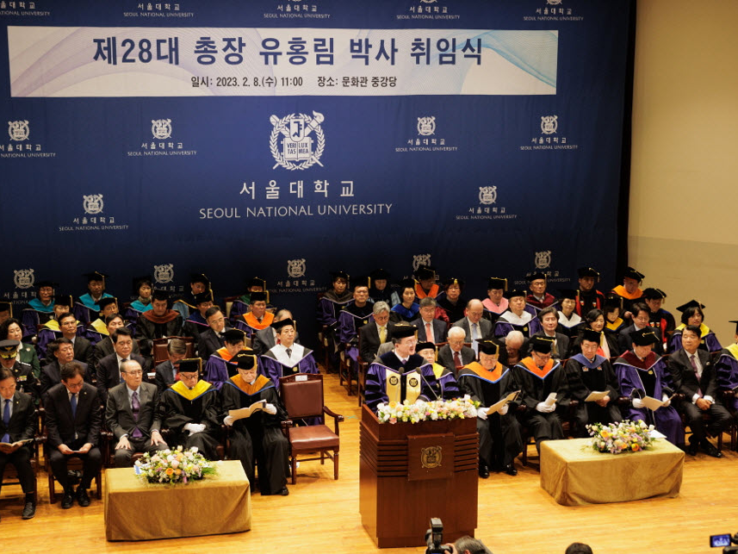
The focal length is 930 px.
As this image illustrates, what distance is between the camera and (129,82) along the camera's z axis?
1184 cm

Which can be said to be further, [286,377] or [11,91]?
[11,91]

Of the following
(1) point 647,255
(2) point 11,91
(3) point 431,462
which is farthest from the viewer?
(1) point 647,255

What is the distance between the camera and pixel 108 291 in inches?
482

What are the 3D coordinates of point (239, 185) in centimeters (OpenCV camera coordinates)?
(-172, -122, 1237)

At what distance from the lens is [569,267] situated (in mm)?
13485

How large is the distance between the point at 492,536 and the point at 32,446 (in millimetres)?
3976

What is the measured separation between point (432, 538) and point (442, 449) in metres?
2.55

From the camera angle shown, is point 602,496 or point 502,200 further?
point 502,200

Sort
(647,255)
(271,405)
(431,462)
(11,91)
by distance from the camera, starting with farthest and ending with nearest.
(647,255), (11,91), (271,405), (431,462)

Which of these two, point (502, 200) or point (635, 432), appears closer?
point (635, 432)

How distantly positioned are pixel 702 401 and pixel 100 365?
20.1 ft

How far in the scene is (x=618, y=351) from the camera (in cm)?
1083

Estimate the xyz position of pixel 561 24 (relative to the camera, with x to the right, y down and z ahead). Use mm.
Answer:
(2661, -3497, 12919)

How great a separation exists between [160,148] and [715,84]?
25.1 ft

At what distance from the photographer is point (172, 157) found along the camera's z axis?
1212 centimetres

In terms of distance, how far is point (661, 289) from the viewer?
13624mm

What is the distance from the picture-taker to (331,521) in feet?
25.5

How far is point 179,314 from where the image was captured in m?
11.5

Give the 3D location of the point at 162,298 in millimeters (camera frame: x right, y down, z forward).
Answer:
(-2508, 261, 11235)

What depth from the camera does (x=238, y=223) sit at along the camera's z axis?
12.5 meters

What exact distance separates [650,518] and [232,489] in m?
3.51

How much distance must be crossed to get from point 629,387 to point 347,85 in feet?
18.2
